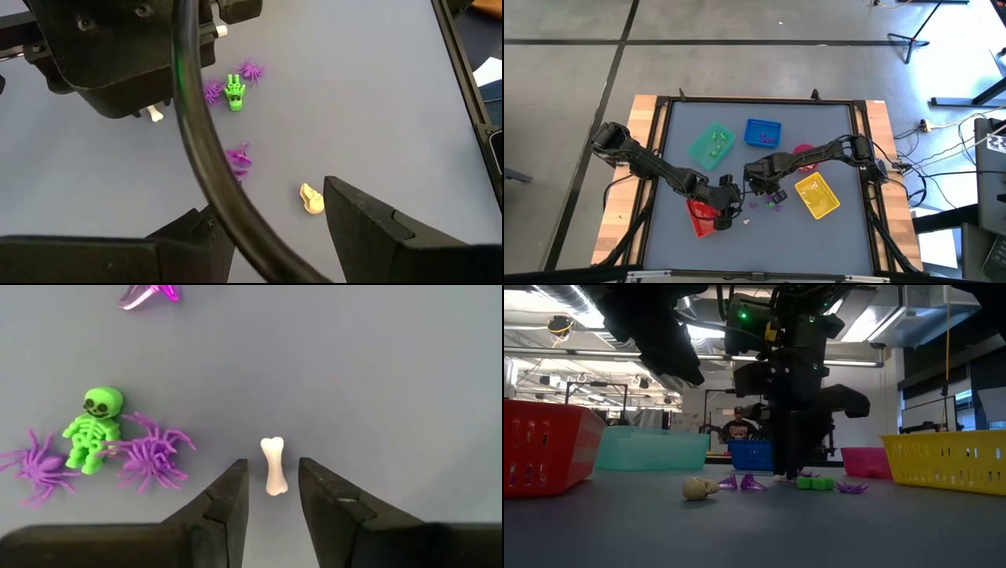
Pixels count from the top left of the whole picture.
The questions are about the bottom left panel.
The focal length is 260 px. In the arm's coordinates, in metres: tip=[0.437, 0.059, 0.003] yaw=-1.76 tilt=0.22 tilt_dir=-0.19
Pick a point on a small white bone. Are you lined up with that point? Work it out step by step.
Small white bone: pixel (274, 465)
Spot straight below the gripper: (276, 469)
Offset right in the picture ≈ -0.001 m
Offset up in the picture ≈ 0.003 m
Picture right, in the arm's axes = (cos(yaw), sin(yaw)) = (cos(-1.76), sin(-1.76)) = (-0.188, -0.982)
Picture up, in the arm's axes = (-sin(yaw), cos(yaw)) = (0.982, -0.188)
Move = offset right × picture right + offset up × picture up = -0.001 × (-0.188, -0.982) + 0.003 × (0.982, -0.188) = (0.003, 0.000) m
New position = tip + move = (0.437, 0.059) + (0.003, 0.000) = (0.440, 0.059) m
Length of the move = √(0.003² + 0.000²) = 0.003 m
Lined up (within 0.02 m)? 0.003 < 0.02, so yes
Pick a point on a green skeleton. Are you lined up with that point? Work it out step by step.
Green skeleton: pixel (92, 430)
Spot straight below the gripper: (276, 469)
Offset right in the picture ≈ -0.069 m
Offset up in the picture ≈ 0.019 m
Picture right, in the arm's axes = (cos(yaw), sin(yaw)) = (cos(-1.76), sin(-1.76)) = (-0.188, -0.982)
Picture up, in the arm's axes = (-sin(yaw), cos(yaw)) = (0.982, -0.188)
Move = offset right × picture right + offset up × picture up = -0.069 × (-0.188, -0.982) + 0.019 × (0.982, -0.188) = (0.032, 0.064) m
New position = tip + move = (0.437, 0.059) + (0.032, 0.064) = (0.469, 0.123) m
Length of the move = √(0.032² + 0.064²) = 0.072 m
Lined up (within 0.02 m)? 0.072 ≥ 0.02, so no
